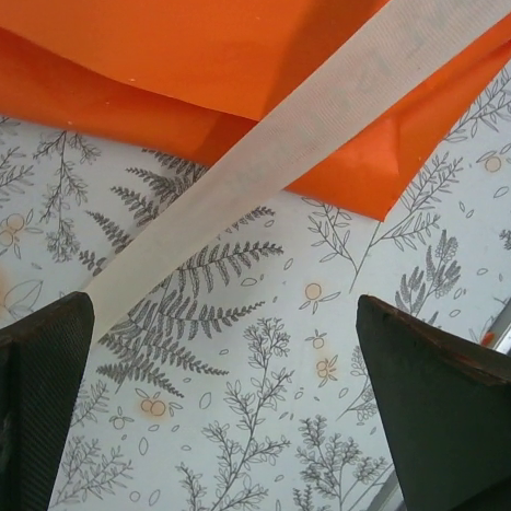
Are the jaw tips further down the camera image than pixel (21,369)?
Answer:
no
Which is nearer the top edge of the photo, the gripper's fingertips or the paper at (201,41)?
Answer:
the paper at (201,41)
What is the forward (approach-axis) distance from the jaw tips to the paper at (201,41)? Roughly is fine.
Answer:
0.08 m
